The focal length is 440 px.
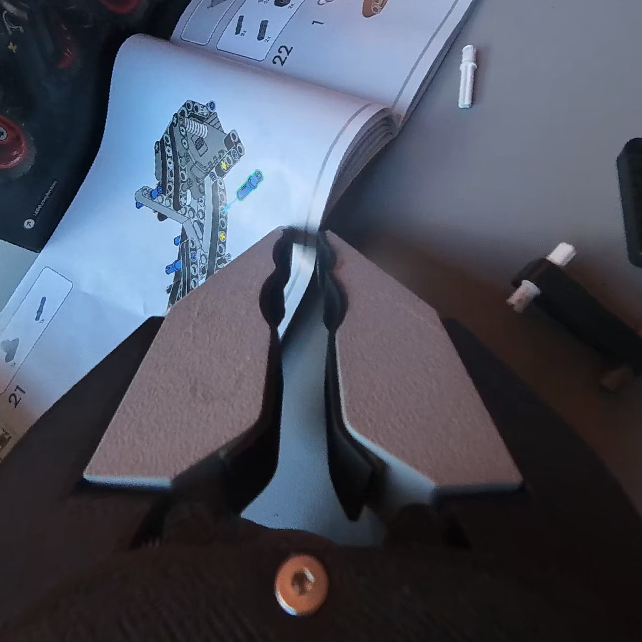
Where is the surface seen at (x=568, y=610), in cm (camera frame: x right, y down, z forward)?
(2.7, 3.1, 5.4)

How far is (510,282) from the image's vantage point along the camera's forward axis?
14.3cm

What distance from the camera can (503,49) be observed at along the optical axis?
0.516 ft

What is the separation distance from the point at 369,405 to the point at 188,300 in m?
0.047

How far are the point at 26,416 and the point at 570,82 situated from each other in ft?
0.791

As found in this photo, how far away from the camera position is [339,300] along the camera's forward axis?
10.2 centimetres

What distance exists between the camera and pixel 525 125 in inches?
5.92

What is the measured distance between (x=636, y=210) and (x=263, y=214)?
0.113 m

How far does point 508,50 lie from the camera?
157mm

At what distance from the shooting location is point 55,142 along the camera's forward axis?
0.179 meters

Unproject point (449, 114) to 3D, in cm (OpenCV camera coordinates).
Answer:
(4.8, -7.8, 15.8)

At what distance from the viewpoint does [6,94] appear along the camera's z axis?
0.508 ft

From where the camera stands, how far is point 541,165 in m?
0.147

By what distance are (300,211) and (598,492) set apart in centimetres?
10.3

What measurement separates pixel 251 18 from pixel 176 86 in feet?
0.203

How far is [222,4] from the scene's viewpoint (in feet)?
0.640

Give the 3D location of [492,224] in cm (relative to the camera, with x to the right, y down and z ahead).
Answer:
(5.7, -3.4, 14.8)
